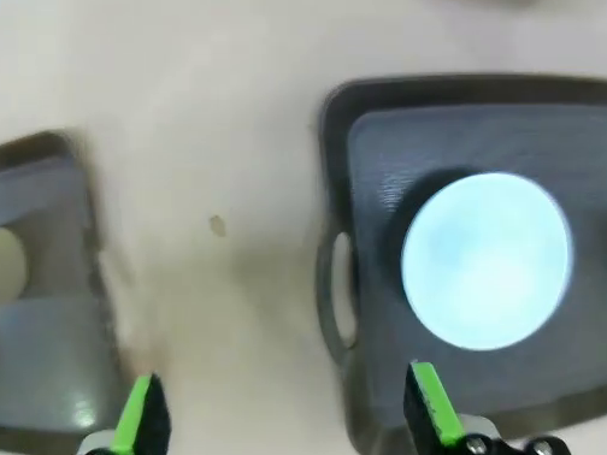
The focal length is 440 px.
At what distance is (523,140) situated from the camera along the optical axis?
0.986ft

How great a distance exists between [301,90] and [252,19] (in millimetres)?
68

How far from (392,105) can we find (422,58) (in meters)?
0.046

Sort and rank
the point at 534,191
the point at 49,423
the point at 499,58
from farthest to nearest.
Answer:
the point at 49,423 → the point at 499,58 → the point at 534,191

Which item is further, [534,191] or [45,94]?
[45,94]

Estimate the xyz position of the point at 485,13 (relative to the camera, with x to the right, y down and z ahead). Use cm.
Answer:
(14.0, -16.9, 29.3)

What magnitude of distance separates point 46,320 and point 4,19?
28.0cm

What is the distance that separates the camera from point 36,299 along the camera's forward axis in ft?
1.081

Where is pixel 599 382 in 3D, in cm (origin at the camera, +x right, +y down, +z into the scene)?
(27.2, 13.8, 31.9)

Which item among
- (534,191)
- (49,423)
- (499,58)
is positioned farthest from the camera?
(49,423)

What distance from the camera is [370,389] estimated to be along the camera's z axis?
12.83 inches

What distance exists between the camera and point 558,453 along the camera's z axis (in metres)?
0.085

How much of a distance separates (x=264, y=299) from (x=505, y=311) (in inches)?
6.83

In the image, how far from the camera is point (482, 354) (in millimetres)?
319

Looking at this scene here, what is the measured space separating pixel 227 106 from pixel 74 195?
0.142 m

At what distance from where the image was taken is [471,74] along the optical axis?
0.275 meters

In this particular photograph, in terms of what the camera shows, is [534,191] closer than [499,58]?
Yes

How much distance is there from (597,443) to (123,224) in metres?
0.490

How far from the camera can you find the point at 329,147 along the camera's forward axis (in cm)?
28.9

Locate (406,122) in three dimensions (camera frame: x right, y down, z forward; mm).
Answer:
(74, -77, 303)

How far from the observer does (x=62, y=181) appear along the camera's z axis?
0.316 meters

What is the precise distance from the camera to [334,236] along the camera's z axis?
0.295 m

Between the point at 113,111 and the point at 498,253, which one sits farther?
the point at 113,111
